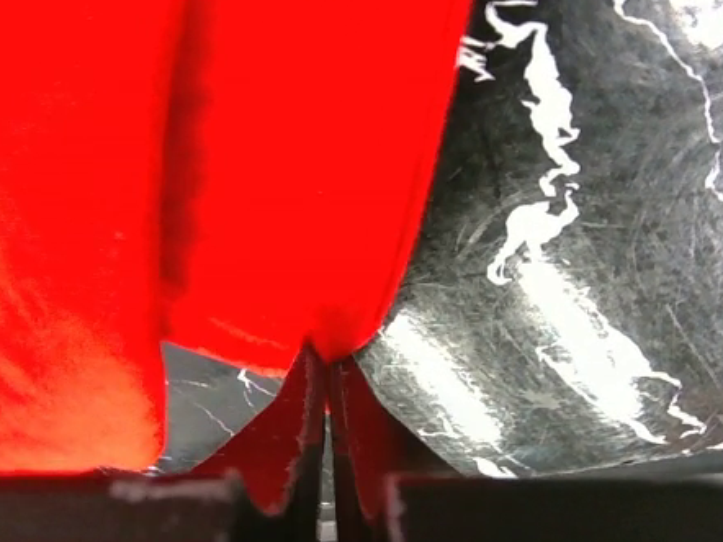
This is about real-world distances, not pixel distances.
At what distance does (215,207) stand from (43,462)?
108 mm

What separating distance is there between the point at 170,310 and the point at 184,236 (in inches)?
0.84

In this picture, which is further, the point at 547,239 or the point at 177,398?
the point at 177,398

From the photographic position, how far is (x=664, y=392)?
13.8 centimetres

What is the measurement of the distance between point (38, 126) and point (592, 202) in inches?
3.75

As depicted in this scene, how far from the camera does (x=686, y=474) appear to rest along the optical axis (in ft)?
0.519

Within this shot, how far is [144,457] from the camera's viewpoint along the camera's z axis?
0.167 m

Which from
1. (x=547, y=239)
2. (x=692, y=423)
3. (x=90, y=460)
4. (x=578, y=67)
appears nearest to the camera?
(x=578, y=67)

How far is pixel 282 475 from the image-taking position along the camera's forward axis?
0.078m

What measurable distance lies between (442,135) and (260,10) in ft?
0.112

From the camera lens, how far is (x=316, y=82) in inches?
3.83

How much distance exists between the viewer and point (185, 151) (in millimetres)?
108

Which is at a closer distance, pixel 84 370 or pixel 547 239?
pixel 547 239

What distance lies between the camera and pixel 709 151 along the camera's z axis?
99mm

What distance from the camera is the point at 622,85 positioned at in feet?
0.309

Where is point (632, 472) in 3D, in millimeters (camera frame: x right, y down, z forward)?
(68, 51, 162)

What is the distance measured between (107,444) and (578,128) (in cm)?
13.7

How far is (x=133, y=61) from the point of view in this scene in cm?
9.8

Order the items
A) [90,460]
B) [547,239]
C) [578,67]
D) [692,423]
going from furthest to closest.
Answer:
[90,460] > [692,423] > [547,239] > [578,67]

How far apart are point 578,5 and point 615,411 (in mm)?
94

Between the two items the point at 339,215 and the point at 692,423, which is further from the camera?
the point at 692,423

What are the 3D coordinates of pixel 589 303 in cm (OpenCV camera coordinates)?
(4.4, 0.6, 12.5)

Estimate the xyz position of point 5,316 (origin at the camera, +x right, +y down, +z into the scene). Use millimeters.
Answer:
(-79, 10, 139)
